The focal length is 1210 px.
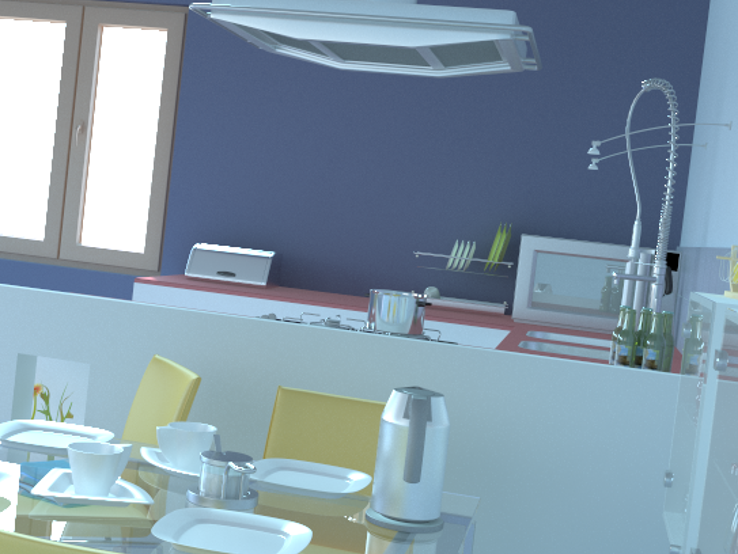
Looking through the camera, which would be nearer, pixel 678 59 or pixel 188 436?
pixel 188 436

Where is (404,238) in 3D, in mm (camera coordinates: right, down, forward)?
(152, -169, 5284)

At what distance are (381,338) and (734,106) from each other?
4.35ft

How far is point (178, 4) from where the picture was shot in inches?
215

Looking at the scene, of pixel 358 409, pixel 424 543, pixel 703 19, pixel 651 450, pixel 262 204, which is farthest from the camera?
pixel 262 204

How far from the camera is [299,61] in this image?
17.5 feet

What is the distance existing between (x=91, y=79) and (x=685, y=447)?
4085mm

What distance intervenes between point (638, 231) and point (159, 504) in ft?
8.38

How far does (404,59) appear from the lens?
3.49 m

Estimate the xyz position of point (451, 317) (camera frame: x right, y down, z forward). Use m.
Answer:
(0.32, 0.16, 4.73)

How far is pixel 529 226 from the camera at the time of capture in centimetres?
519

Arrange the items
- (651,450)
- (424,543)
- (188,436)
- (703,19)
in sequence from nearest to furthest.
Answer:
(424,543) → (188,436) → (651,450) → (703,19)

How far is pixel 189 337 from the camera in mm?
3170

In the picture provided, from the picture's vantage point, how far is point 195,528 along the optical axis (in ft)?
5.97

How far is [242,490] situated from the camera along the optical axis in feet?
6.54

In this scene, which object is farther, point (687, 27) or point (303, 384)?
point (687, 27)

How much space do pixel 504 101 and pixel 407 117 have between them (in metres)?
0.42

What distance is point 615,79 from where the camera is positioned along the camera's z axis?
5.11 meters

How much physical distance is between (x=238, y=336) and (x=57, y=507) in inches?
51.4

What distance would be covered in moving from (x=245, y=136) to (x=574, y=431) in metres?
2.81

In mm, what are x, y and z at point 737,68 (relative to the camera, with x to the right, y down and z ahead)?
(1087, -618, 3643)

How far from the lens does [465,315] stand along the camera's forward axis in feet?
16.1
